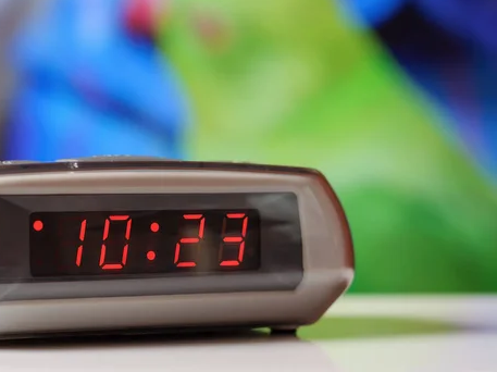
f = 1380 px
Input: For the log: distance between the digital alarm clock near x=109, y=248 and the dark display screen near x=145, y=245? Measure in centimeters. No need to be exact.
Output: 1cm
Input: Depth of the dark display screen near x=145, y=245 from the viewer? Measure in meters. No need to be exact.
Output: 0.40m
